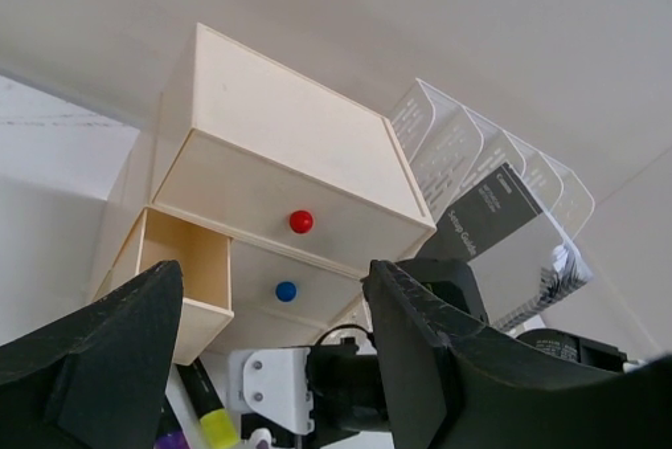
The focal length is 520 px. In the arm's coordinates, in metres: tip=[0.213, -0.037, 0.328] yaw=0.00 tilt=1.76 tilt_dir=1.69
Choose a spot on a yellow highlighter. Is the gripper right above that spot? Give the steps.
Yellow highlighter: pixel (216, 424)
Spot straight below the gripper: below the image
Offset right in the image ~ 0.119 m
Offset up in the image ~ 0.141 m
Image right, in the arm's axes = (cos(yaw), sin(yaw)) = (cos(0.00), sin(0.00)) = (1.000, 0.000)
Image up, in the arm's axes = (-sin(yaw), cos(yaw)) = (0.000, 1.000)
Move = offset right * image right + offset up * image up = 0.119 * (1.000, 0.000) + 0.141 * (0.000, 1.000) = (0.119, 0.141) m
Goal = tip + move = (0.213, -0.037) + (0.119, 0.141) = (0.332, 0.104) m
Distance to move = sqrt(0.119**2 + 0.141**2) = 0.185 m
Lined up (within 0.02 m)? 0.185 >= 0.02, so no
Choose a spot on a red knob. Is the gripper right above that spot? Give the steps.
Red knob: pixel (302, 220)
Spot straight below the gripper: below the image
Offset right in the image ~ 0.091 m
Offset up in the image ~ 0.213 m
Image right, in the arm's axes = (cos(yaw), sin(yaw)) = (cos(0.00), sin(0.00)) = (1.000, 0.000)
Image up, in the arm's axes = (-sin(yaw), cos(yaw)) = (0.000, 1.000)
Move = offset right * image right + offset up * image up = 0.091 * (1.000, 0.000) + 0.213 * (0.000, 1.000) = (0.091, 0.213) m
Goal = tip + move = (0.213, -0.037) + (0.091, 0.213) = (0.304, 0.176) m
Distance to move = sqrt(0.091**2 + 0.213**2) = 0.232 m
Lined up (within 0.02 m)? 0.232 >= 0.02, so no
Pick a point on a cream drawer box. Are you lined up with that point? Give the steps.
Cream drawer box: pixel (259, 146)
Spot straight below the gripper: below the image
Offset right in the image ~ 0.032 m
Offset up in the image ~ 0.220 m
Image right, in the arm's axes = (cos(yaw), sin(yaw)) = (cos(0.00), sin(0.00)) = (1.000, 0.000)
Image up, in the arm's axes = (-sin(yaw), cos(yaw)) = (0.000, 1.000)
Move = offset right * image right + offset up * image up = 0.032 * (1.000, 0.000) + 0.220 * (0.000, 1.000) = (0.032, 0.220) m
Goal = tip + move = (0.213, -0.037) + (0.032, 0.220) = (0.245, 0.183) m
Distance to move = sqrt(0.032**2 + 0.220**2) = 0.222 m
Lined up (within 0.02 m)? 0.222 >= 0.02, so no
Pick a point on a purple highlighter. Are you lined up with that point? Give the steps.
Purple highlighter: pixel (172, 448)
Spot straight below the gripper: below the image
Offset right in the image ~ 0.082 m
Offset up in the image ~ 0.108 m
Image right, in the arm's axes = (cos(yaw), sin(yaw)) = (cos(0.00), sin(0.00)) = (1.000, 0.000)
Image up, in the arm's axes = (-sin(yaw), cos(yaw)) = (0.000, 1.000)
Move = offset right * image right + offset up * image up = 0.082 * (1.000, 0.000) + 0.108 * (0.000, 1.000) = (0.082, 0.108) m
Goal = tip + move = (0.213, -0.037) + (0.082, 0.108) = (0.295, 0.071) m
Distance to move = sqrt(0.082**2 + 0.108**2) = 0.136 m
Lined up (within 0.02 m)? 0.136 >= 0.02, so no
